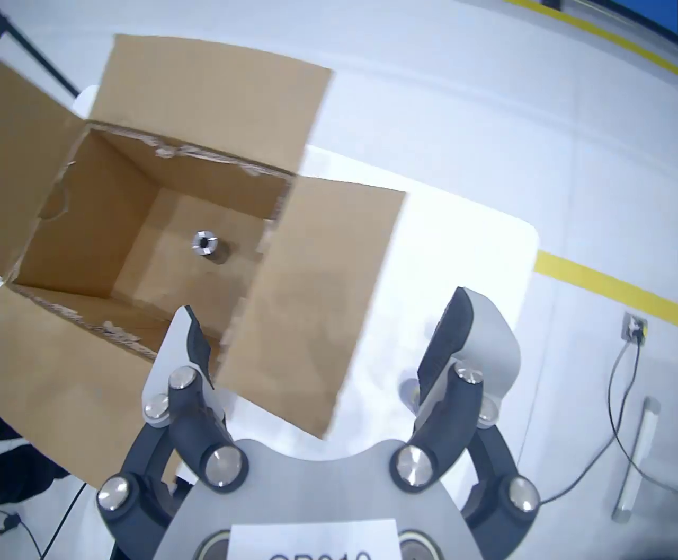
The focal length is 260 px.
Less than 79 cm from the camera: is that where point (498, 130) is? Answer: No.
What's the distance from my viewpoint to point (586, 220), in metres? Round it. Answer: 1.04 m.
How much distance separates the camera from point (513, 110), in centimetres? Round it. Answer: 119 cm.
